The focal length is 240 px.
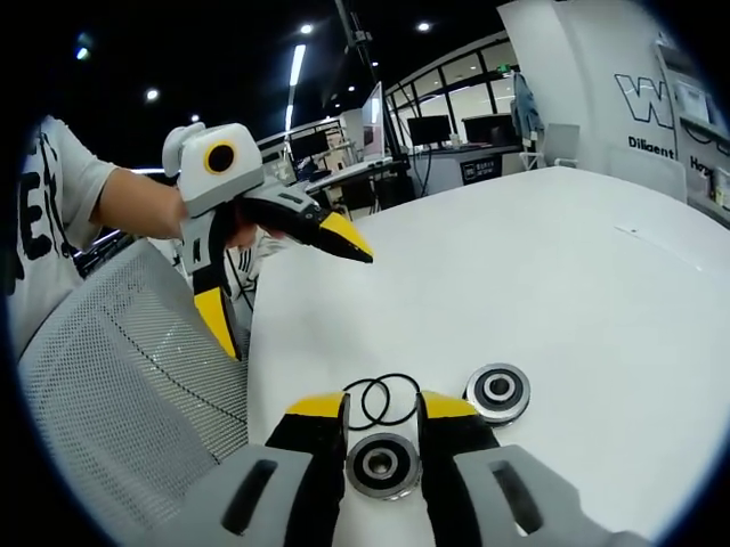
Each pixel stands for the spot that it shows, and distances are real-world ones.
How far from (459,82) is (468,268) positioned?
4.180 m

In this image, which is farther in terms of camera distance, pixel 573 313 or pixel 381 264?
pixel 381 264

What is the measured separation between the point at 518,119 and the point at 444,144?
92.5 cm

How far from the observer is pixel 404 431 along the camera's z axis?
0.134m

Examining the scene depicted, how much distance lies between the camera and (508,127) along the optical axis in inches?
73.03

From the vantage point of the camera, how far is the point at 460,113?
3084mm

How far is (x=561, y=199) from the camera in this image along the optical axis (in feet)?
1.324

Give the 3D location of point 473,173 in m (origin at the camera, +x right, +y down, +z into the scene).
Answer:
(0.869, -0.948, 1.882)

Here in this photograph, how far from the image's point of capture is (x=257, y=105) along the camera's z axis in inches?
119.61

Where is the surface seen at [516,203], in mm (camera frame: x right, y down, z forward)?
(296, -163, 433)

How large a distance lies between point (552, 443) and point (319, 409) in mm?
136

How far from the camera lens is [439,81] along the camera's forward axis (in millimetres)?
2991

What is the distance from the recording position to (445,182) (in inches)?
81.01

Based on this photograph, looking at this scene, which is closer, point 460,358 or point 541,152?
point 460,358

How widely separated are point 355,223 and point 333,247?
1.246ft

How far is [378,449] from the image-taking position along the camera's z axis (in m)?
0.110

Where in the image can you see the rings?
(382, 399)

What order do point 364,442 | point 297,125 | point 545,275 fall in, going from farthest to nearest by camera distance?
point 297,125 > point 545,275 > point 364,442
